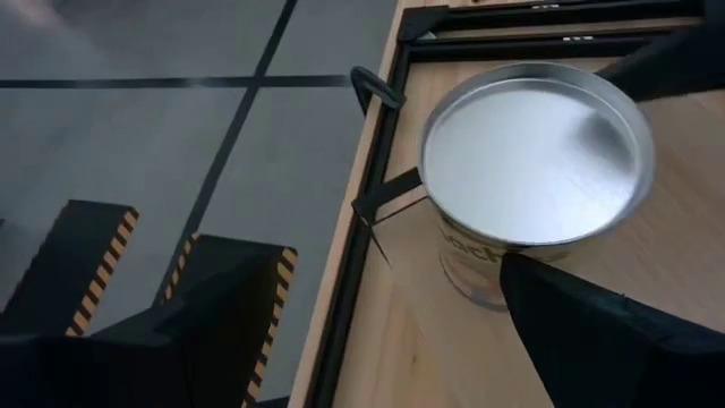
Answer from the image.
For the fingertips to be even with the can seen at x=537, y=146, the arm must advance 1.3 centimeters.
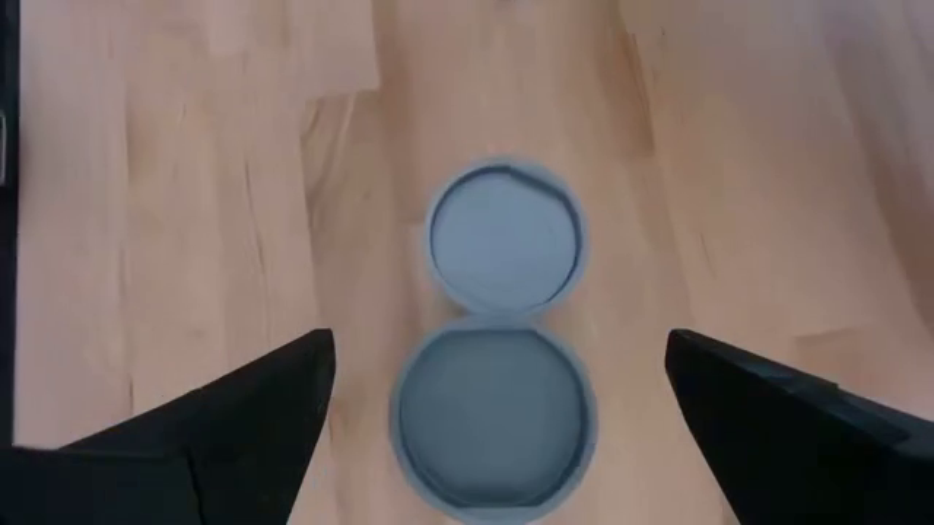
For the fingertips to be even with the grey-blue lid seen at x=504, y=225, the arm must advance 8.6 centimeters.
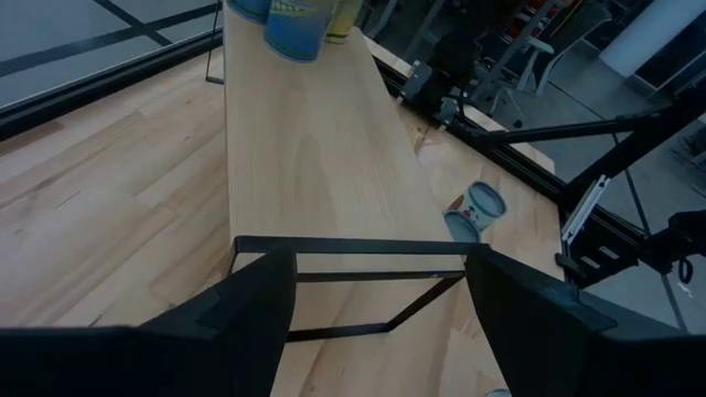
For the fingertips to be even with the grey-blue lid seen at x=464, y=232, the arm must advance 35.8 centimeters.
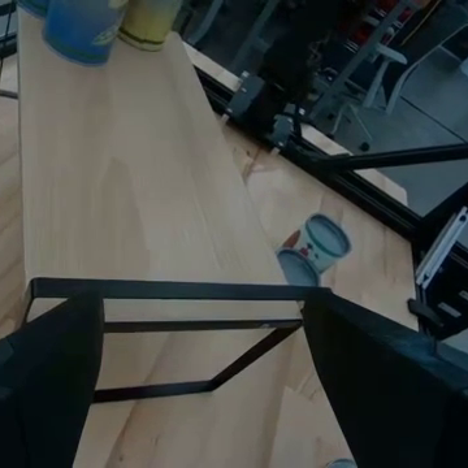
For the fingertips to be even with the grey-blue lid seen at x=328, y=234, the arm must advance 39.4 centimeters.
